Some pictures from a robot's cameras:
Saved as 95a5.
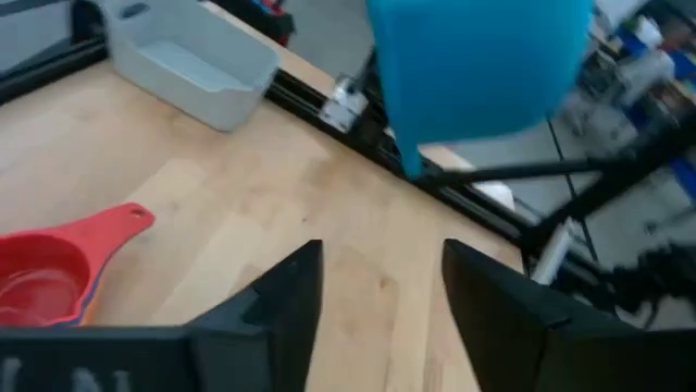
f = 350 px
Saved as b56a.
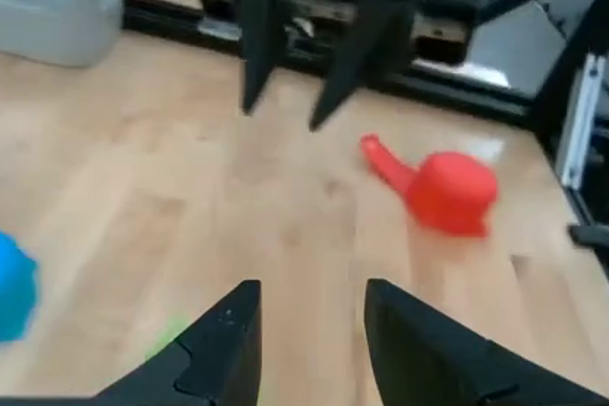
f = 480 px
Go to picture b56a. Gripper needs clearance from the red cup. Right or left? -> left
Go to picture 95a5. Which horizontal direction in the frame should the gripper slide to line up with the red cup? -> left
